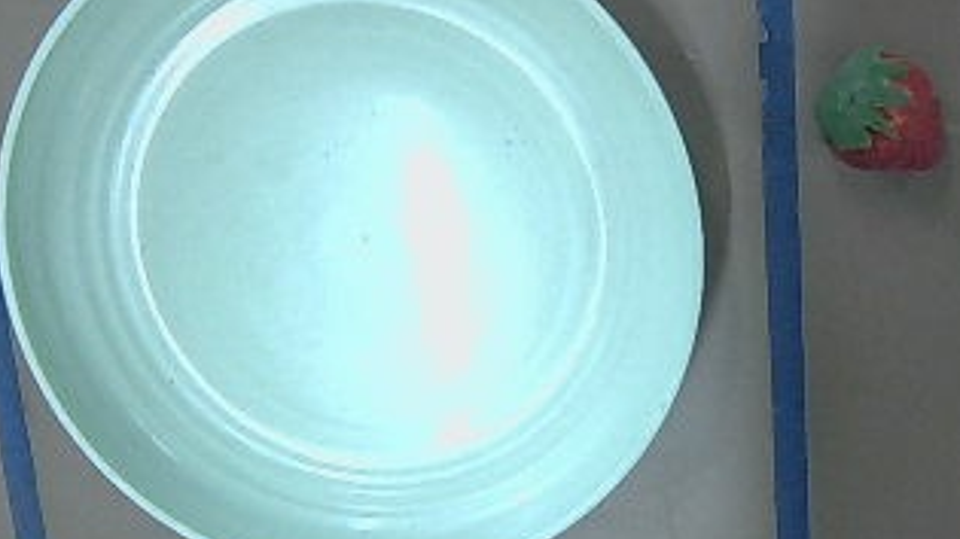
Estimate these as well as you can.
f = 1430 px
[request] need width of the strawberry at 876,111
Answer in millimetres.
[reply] ~33 millimetres.
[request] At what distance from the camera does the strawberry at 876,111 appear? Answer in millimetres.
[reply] ~367 millimetres.
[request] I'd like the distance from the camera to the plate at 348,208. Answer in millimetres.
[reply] ~408 millimetres.
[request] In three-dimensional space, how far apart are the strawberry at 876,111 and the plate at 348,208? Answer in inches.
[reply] ~6.0 inches.
